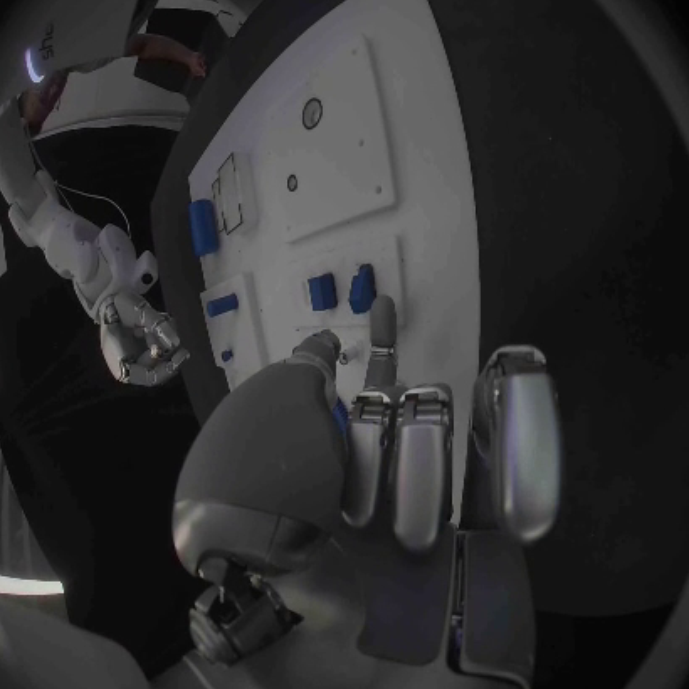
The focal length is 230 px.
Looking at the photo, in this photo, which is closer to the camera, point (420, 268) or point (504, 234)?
point (504, 234)

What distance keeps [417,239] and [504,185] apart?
6.5 centimetres

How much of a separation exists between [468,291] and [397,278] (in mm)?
48

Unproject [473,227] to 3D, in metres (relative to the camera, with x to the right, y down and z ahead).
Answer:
(0.080, -0.060, 0.124)

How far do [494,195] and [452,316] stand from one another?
0.230 ft

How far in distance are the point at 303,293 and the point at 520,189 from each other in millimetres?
182

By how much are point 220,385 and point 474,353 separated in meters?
0.439

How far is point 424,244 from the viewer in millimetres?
145

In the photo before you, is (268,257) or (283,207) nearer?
(283,207)

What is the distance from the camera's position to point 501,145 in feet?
0.331

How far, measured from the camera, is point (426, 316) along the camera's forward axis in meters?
0.157

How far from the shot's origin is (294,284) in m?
0.211

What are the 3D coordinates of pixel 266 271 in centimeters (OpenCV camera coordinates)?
(-8.7, -6.7, 24.4)

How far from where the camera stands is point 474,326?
0.139 meters

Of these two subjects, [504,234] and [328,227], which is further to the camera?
[328,227]

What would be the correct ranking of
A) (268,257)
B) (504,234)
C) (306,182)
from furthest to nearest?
(268,257) > (306,182) > (504,234)

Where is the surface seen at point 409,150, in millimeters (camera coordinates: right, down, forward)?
(44, -106, 132)

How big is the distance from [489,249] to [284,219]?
0.558 feet

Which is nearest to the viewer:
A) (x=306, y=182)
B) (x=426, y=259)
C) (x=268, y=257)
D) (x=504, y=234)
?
(x=504, y=234)

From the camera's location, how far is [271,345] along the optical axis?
0.271 m

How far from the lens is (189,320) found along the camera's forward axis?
1.462ft

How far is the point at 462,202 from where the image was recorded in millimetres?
124

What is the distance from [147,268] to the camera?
0.237m
